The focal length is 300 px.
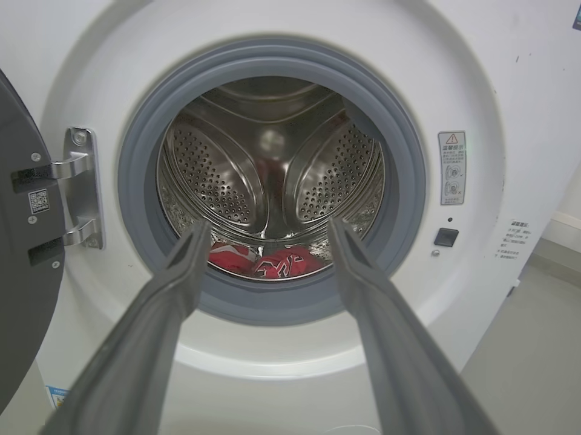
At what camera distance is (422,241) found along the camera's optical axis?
0.366m

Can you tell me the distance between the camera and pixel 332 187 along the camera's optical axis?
74.0cm

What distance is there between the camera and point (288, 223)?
2.559 feet

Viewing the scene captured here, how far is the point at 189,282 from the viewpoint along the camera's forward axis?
0.086 metres

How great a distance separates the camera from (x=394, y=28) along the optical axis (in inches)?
10.36

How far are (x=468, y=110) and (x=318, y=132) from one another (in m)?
0.410

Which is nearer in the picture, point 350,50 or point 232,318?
point 350,50

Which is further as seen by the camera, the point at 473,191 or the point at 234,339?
the point at 234,339

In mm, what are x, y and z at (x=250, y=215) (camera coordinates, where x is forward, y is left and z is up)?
(767, 105, 4)

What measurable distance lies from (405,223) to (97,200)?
349 millimetres

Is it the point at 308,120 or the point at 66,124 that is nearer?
the point at 66,124

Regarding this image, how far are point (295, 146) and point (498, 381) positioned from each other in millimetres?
788

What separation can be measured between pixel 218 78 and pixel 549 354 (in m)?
1.157

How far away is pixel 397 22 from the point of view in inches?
10.23

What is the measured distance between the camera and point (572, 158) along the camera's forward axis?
12.01 inches

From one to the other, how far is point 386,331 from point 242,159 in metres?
0.663

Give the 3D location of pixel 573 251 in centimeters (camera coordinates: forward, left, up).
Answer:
(143.8, -133.1, -16.1)

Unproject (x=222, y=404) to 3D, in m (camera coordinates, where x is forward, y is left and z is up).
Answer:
(0.462, 0.106, -0.289)

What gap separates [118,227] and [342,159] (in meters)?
0.513

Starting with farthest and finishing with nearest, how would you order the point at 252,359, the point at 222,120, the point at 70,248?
1. the point at 222,120
2. the point at 252,359
3. the point at 70,248

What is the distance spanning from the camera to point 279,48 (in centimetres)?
26.7

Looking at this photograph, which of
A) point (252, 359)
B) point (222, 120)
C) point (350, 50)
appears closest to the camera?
point (350, 50)

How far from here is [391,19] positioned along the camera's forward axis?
259mm
